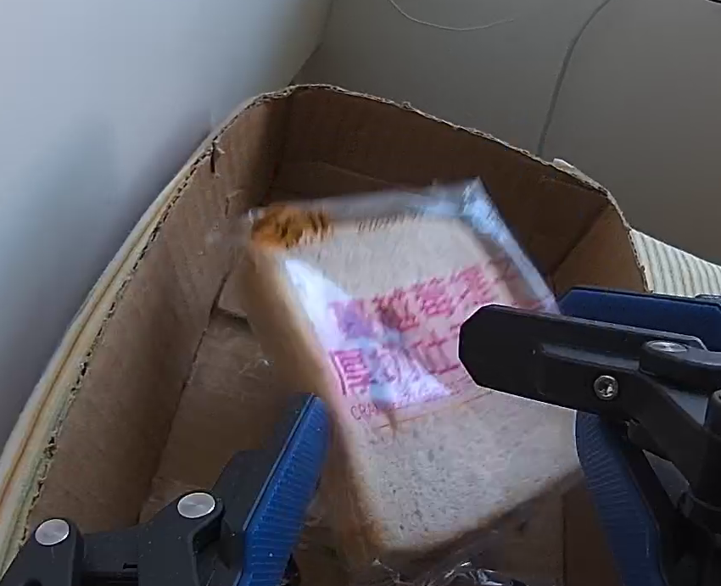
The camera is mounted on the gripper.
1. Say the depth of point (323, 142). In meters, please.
0.232 m
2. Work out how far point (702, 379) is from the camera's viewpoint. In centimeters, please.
6.7 cm
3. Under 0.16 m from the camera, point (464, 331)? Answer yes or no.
Yes
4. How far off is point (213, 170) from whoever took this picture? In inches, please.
7.0 in
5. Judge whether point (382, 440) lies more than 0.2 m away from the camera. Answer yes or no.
No
